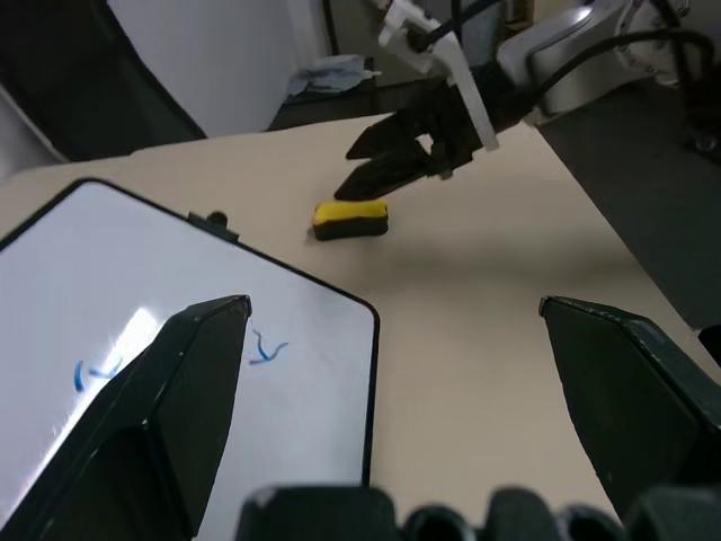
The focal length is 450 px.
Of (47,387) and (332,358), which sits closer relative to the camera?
(47,387)

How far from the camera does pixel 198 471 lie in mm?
70

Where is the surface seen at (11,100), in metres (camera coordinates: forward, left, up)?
(0.770, 0.616, 0.307)

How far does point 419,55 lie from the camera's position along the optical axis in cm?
27.3

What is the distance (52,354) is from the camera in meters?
0.188

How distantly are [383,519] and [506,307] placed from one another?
0.279 meters

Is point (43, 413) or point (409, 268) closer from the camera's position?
point (43, 413)

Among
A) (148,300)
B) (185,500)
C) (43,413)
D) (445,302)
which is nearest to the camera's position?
(185,500)

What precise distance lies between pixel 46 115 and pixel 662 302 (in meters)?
0.994

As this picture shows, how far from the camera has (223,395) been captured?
0.276 feet

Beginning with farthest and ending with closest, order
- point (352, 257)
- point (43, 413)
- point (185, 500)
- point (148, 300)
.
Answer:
point (352, 257) > point (148, 300) > point (43, 413) > point (185, 500)

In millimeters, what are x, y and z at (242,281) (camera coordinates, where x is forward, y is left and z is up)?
(271, 72, -5)

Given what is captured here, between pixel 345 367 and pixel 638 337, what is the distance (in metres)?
0.202

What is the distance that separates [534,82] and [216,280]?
0.776 feet

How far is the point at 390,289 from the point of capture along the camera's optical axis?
342mm

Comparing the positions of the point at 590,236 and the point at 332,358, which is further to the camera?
the point at 590,236

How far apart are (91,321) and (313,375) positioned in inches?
4.48

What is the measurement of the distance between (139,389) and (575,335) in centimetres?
8.0

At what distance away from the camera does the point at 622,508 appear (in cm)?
7.3

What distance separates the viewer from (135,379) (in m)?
0.063

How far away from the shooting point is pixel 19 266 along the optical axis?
20.9 centimetres

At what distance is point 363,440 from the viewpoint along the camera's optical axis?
0.232 metres

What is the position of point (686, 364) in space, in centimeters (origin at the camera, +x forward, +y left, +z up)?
(6.6, -5.0, -1.4)
